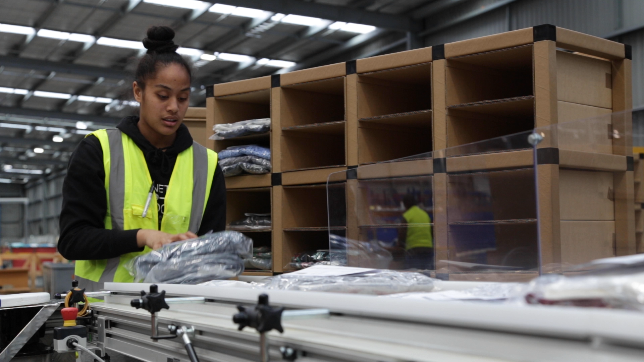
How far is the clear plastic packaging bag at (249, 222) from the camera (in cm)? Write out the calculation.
Edge pixels: (227, 226), (271, 226)
Actual size ≈ 23.8 cm
Size in pixels = 271 - 227 = 44 px
Focal length ≈ 620 px
Depth = focal length * actual size / size in pixels = 620 * 23.8 / 44 = 335.4 cm
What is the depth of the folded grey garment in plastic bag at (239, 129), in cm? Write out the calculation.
Edge pixels: (209, 137), (269, 129)
Actual size ≈ 32.8 cm
Size in pixels = sqrt((269 - 209)^2 + (137 - 129)^2) = 61 px
Depth = focal length * actual size / size in pixels = 620 * 32.8 / 61 = 333.4 cm
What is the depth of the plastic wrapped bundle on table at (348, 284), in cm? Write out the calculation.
Edge pixels: (264, 283), (434, 283)
Actual size ≈ 30.8 cm
Size in pixels = 434 - 264 = 170 px
Depth = focal length * actual size / size in pixels = 620 * 30.8 / 170 = 112.3 cm
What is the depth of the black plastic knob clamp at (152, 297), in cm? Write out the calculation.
Edge pixels: (130, 305), (168, 305)
Actual size ≈ 6.6 cm
Size in pixels = 168 - 130 = 38 px
Depth = focal length * actual size / size in pixels = 620 * 6.6 / 38 = 107.7 cm
